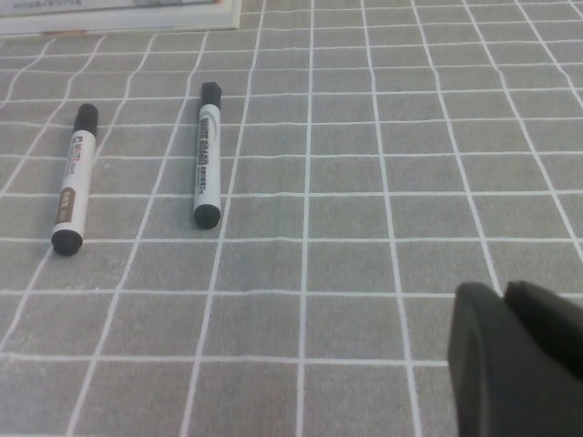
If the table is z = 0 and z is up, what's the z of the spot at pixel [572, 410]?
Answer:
146 millimeters
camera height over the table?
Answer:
217 millimeters
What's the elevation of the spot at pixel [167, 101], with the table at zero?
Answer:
0 millimeters
